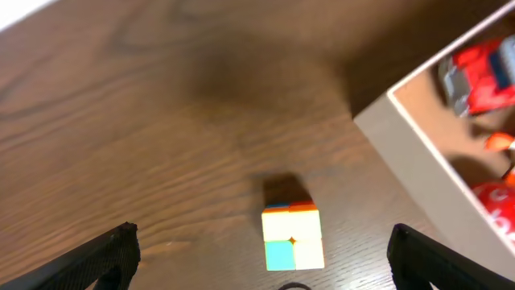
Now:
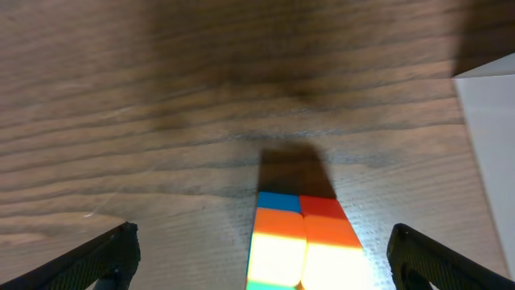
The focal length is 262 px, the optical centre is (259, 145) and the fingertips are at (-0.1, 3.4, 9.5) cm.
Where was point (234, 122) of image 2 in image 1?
[245, 169]
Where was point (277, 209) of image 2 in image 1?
[275, 208]
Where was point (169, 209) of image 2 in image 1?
[217, 228]
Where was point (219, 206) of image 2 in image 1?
[245, 221]
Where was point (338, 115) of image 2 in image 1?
[300, 152]
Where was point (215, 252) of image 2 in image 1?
[247, 253]
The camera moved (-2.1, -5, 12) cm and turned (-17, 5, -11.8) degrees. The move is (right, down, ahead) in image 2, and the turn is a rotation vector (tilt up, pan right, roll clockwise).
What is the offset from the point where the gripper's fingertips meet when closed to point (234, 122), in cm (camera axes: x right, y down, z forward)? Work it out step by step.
In image 1: (245, 169)
Lens distortion: small
Without the rotation = (245, 169) rotated by (17, -5, 11.8) degrees = (225, 85)
Shift in y = 85 - 122 = -37 px
Pixels from centre = 85 - 145 = -60 px
Depth = (focal length * move down - pixels from centre * move ahead) / shift = (262 * (-5) - (-60) * 12) / (-37) = (-1310 - (-720)) / (-37) = -590 / (-37) = 15.9 cm
Right of the camera = (x - centre x) * depth / focal length = (234 - 259) * 15.9 / 262 = -1.5 cm
Down from the camera = (y - centre y) * depth / focal length = (122 - 145) * 15.9 / 262 = -1.4 cm
From the fingertips = (right, down, depth) - fingertips = (-1.5, -1.4, 15.9) - (-0.1, 3.4, 9.5) = (-1.4, -4.8, 6.4) cm
Between the fingers? no
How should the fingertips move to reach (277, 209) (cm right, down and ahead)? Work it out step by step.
In image 1: (275, 208)
Lens distortion: small
Without the rotation = (275, 208) rotated by (17, -5, 11.8) degrees = (247, 129)
Shift in y = 129 - 209 = -80 px
Pixels from centre = 129 - 145 = -16 px
Depth = (focal length * move down - pixels from centre * move ahead) / shift = (262 * (-5) - (-16) * 12) / (-80) = (-1310 - (-192)) / (-80) = -1118 / (-80) = 14.0 cm
Right of the camera = (x - centre x) * depth / focal length = (277 - 259) * 14.0 / 262 = 1.0 cm
Down from the camera = (y - centre y) * depth / focal length = (209 - 145) * 14.0 / 262 = 3.4 cm
From the fingertips = (right, down, depth) - fingertips = (1.0, 3.4, 14.0) - (-0.1, 3.4, 9.5) = (1.1, 0.0, 4.5) cm
Between the fingers? no
